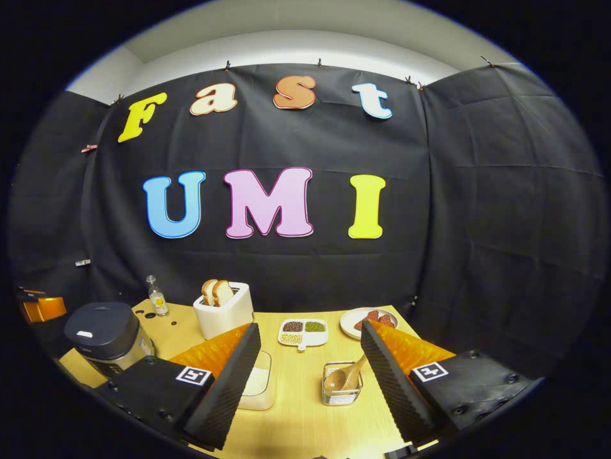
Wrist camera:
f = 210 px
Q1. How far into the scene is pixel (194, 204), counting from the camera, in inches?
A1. 29.7 inches

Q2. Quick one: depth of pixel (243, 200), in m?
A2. 0.778 meters

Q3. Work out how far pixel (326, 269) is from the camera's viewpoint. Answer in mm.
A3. 841 millimeters

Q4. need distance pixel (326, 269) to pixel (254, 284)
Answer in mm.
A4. 312 millimeters

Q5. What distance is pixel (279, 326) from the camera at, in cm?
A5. 63.0 centimeters

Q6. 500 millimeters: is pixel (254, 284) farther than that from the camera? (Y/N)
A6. Y

